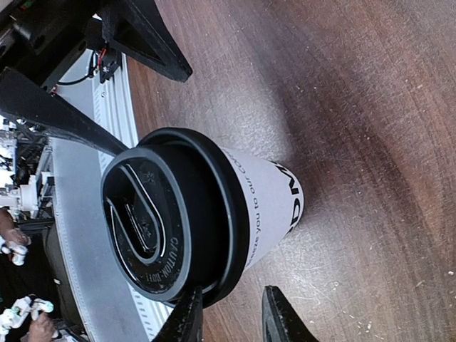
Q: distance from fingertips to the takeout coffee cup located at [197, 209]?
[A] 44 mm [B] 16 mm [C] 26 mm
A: [A] 44 mm
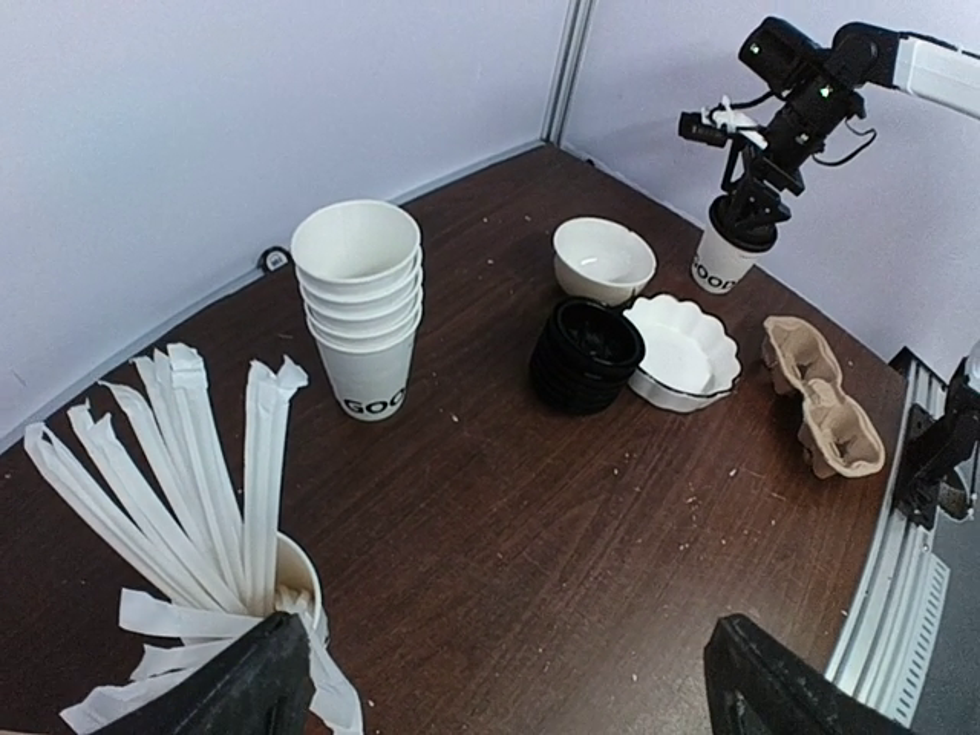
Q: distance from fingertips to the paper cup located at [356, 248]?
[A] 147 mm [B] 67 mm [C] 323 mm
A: [C] 323 mm
